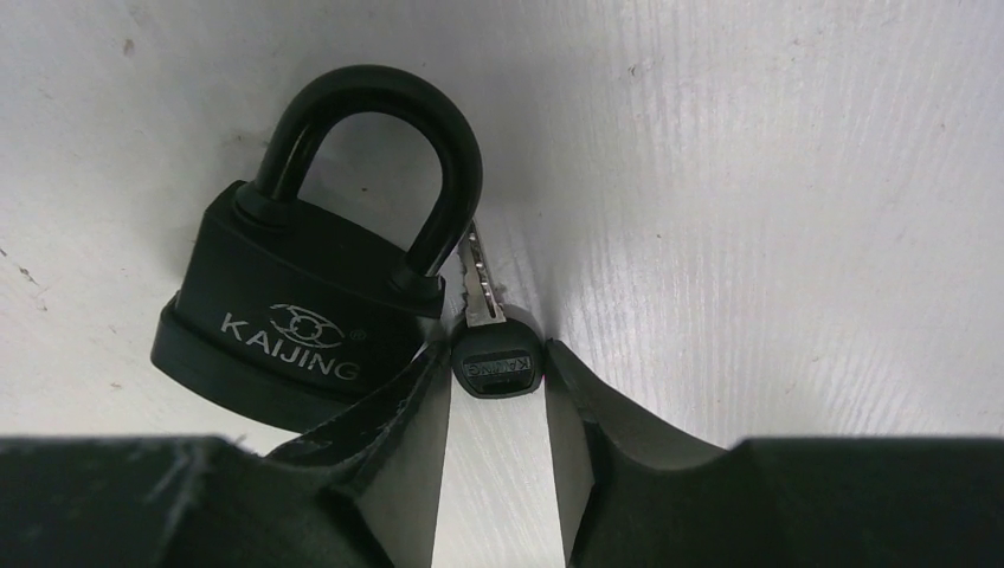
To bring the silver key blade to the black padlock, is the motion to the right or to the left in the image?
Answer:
Left
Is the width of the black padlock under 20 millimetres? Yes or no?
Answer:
No
